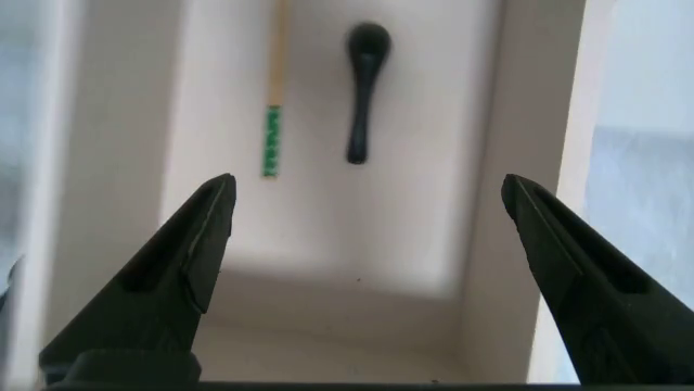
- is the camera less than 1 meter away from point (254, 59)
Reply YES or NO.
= YES
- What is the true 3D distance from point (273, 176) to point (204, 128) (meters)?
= 0.094
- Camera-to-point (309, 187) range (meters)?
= 0.401
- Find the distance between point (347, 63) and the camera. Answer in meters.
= 0.394
